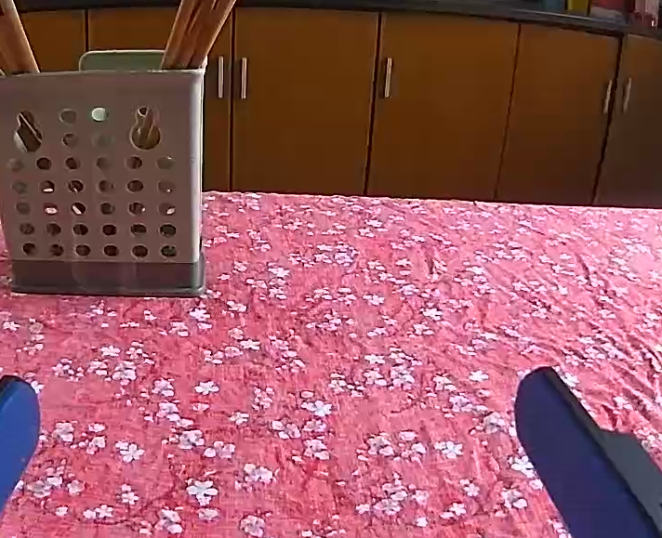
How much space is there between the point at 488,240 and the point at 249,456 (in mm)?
299

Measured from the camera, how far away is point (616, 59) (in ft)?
5.105

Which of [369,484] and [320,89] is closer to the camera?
[369,484]

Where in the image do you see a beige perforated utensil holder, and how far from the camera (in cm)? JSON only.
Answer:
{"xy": [100, 184], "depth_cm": 31.3}

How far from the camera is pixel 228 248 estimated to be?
1.369 ft

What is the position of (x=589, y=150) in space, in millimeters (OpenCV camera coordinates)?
(845, -361, 1699)

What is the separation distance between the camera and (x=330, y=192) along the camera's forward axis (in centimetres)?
161.7

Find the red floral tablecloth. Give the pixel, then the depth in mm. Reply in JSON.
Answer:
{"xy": [325, 400], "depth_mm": 287}

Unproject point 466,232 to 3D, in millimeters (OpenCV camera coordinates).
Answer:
(115, -29, 478)

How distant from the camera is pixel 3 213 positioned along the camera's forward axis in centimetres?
31.0

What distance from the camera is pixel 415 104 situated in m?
1.530

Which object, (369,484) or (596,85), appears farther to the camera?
(596,85)

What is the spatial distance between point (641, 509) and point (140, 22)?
1.471 m

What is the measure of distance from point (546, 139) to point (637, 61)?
1.387ft

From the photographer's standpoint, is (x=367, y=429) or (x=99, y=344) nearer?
(x=367, y=429)

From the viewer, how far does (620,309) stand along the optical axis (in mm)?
387

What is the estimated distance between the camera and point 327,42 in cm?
140.2

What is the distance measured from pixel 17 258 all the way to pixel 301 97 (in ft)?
4.031

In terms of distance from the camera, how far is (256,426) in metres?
0.263
